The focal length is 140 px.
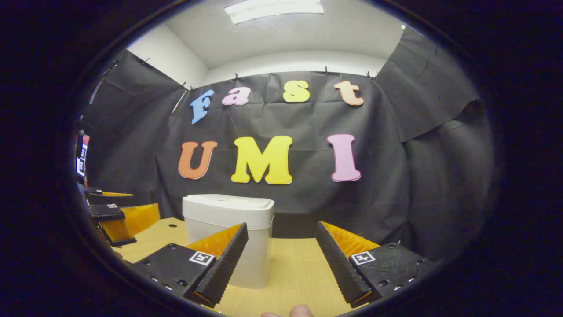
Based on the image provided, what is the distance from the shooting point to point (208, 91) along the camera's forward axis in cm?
101.3

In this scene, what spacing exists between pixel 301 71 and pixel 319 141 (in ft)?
2.445

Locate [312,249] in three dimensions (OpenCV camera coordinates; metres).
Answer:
(0.133, 0.452, 0.526)

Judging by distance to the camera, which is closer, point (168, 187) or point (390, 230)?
point (390, 230)

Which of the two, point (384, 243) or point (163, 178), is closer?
point (384, 243)

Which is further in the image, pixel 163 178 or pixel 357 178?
pixel 163 178

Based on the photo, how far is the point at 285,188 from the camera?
727mm

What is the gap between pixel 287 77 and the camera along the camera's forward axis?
926 mm

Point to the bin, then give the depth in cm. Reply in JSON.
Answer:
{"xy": [253, 246], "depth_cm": 22.7}

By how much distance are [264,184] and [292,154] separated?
24.3cm

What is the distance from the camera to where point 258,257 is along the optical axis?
225 mm

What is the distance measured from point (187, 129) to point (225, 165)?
54.6 centimetres

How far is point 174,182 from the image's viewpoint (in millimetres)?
776

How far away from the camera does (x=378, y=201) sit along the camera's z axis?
0.625 m

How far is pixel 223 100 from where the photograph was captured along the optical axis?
3.094 feet

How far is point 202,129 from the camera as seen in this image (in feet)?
2.911

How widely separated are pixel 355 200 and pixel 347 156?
26.8cm

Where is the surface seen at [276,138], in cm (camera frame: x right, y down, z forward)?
(-4.3, -16.3, 79.9)
